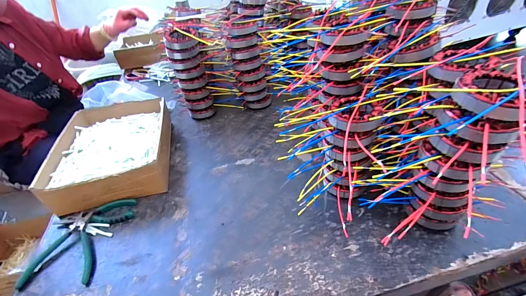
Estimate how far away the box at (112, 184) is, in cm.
66.9
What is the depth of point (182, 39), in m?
0.676
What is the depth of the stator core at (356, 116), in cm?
44.1
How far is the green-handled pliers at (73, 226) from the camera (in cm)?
48.2
